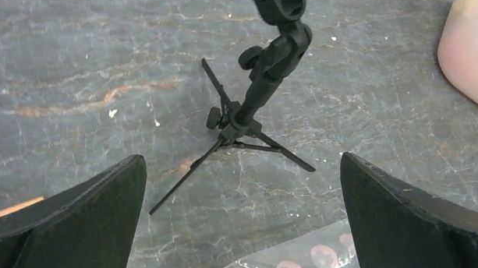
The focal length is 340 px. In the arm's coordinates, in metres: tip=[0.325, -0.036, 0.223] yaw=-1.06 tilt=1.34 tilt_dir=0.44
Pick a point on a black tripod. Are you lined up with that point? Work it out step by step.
Black tripod: pixel (271, 61)
Going straight down, the gripper lands at: (183, 229)
Offset right in the image ≈ 0.021 m
Offset up in the image ≈ 0.068 m
Image right, in the arm's axes = (cos(yaw), sin(yaw)) = (cos(-1.06), sin(-1.06)) = (0.489, -0.872)
Image up, in the arm's axes = (-sin(yaw), cos(yaw)) = (0.872, 0.489)
Move = offset right * image right + offset up * image up = 0.021 * (0.489, -0.872) + 0.068 * (0.872, 0.489) = (0.070, 0.015) m
Target = tip + move = (0.325, -0.036) + (0.070, 0.015) = (0.395, -0.021) m
Distance to move = sqrt(0.070^2 + 0.015^2) = 0.072 m
Lined up (within 0.02 m)? 0.072 >= 0.02, so no
